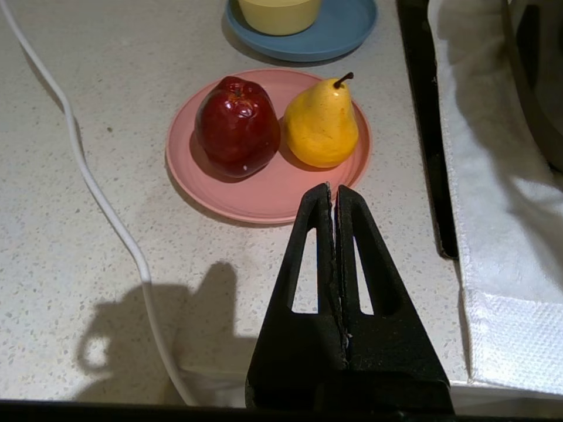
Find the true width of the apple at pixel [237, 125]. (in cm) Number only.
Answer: 7.7
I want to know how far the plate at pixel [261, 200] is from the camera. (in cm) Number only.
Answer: 35.8
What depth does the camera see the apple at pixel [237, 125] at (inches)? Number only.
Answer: 12.4
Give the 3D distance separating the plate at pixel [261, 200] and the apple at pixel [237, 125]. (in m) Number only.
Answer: 0.076
